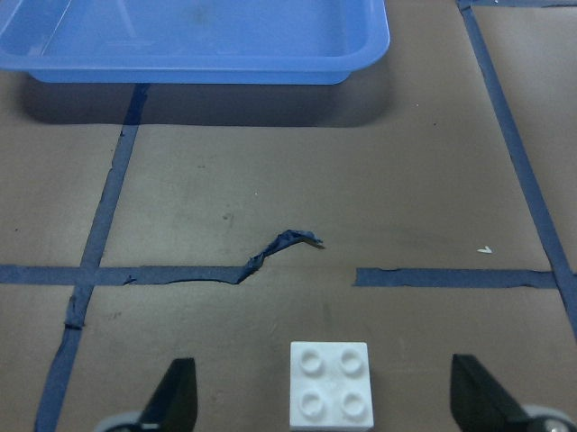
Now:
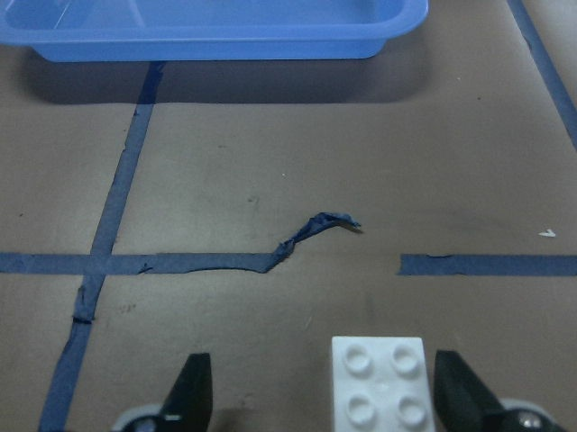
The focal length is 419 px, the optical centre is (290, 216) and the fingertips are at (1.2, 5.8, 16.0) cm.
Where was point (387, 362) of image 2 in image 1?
[336, 363]
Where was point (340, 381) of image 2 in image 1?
[296, 379]
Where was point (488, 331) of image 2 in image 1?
[427, 336]
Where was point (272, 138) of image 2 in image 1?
[247, 159]
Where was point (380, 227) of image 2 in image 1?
[340, 243]
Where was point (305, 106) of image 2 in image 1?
[277, 129]
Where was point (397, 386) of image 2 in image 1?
[343, 384]
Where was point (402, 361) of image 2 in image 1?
[348, 363]
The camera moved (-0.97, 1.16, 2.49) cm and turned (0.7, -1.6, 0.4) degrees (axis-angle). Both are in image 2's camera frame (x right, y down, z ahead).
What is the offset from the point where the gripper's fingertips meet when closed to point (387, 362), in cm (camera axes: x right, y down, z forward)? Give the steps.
Same point in image 1: (336, 363)
Lens distortion: small
Corrected for the turn = (336, 363) rotated by (-0.7, 1.6, -0.4) degrees = (349, 369)
Shift in x = 349 − 387 = -38 px
Pixels from centre = 349 − 290 = 59 px
Depth = (focal length × move right − pixels from centre × move ahead) ÷ shift = (419 × (-0.97) − 59 × 2.49) ÷ (-38) = (-406.43 − 146.91) ÷ (-38) = -553.34 ÷ (-38) = 14.6 cm
Right of the camera = (x − centre x) × depth ÷ focal length = (387 − 290) × 14.6 ÷ 419 = 3.4 cm
Down from the camera = (y − centre y) × depth ÷ focal length = (362 − 216) × 14.6 ÷ 419 = 5.1 cm
From the fingertips = (right, down, depth) − fingertips = (3.4, 5.1, 14.6) − (1.2, 5.8, 16.0) = (2.2, -0.7, -1.4) cm
Between the fingers? maybe
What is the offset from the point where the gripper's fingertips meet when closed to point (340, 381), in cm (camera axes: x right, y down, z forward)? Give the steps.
Same point in image 1: (296, 379)
Lens distortion: small
Corrected for the turn = (296, 379) rotated by (-0.7, 1.6, -0.4) degrees = (309, 385)
Shift in x = 309 − 340 = -31 px
Pixels from centre = 309 − 290 = 19 px
Depth = (focal length × move right − pixels from centre × move ahead) ÷ shift = (419 × (-0.97) − 19 × 2.49) ÷ (-31) = (-406.43 − 47.31) ÷ (-31) = -453.74 ÷ (-31) = 14.6 cm
Right of the camera = (x − centre x) × depth ÷ focal length = (340 − 290) × 14.6 ÷ 419 = 1.7 cm
Down from the camera = (y − centre y) × depth ÷ focal length = (381 − 216) × 14.6 ÷ 419 = 5.7 cm
From the fingertips = (right, down, depth) − fingertips = (1.7, 5.7, 14.6) − (1.2, 5.8, 16.0) = (0.5, -0.1, -1.4) cm
Between the fingers? yes
